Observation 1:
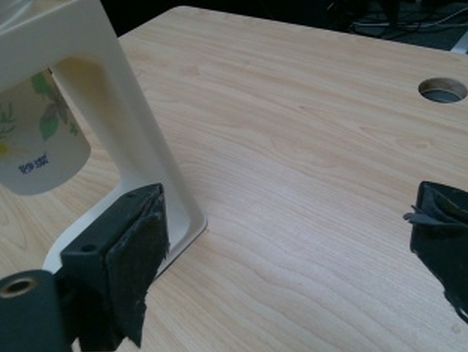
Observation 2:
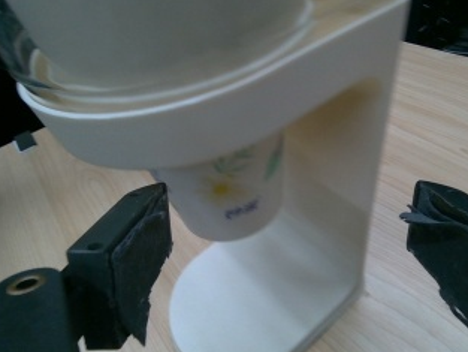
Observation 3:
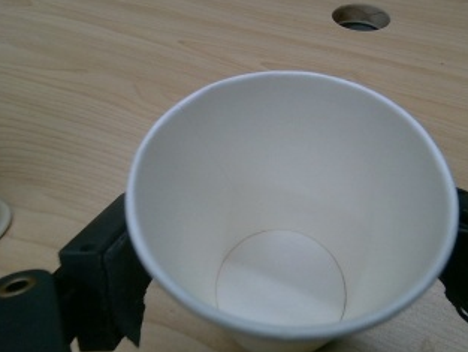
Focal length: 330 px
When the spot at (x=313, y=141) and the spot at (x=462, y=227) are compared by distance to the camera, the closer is the spot at (x=462, y=227).
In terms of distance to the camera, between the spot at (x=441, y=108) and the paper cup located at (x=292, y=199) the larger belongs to the spot at (x=441, y=108).
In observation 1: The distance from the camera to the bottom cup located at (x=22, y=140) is 0.17 m.
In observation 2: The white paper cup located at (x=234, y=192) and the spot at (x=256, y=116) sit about 0.05 m from each other.
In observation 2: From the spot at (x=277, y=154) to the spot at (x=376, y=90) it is 0.04 m.
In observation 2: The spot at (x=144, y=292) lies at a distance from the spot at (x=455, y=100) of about 0.40 m.
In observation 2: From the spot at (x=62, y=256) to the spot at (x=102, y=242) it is 0.27 m.
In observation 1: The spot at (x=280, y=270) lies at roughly 0.24 m from the camera.
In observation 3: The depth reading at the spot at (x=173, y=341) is 0.13 m.
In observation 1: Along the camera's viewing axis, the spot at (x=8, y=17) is 0.15 m out.
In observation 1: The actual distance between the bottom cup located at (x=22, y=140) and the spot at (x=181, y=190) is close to 0.10 m.
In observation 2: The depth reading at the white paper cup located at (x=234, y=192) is 0.12 m.
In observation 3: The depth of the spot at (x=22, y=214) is 0.17 m.
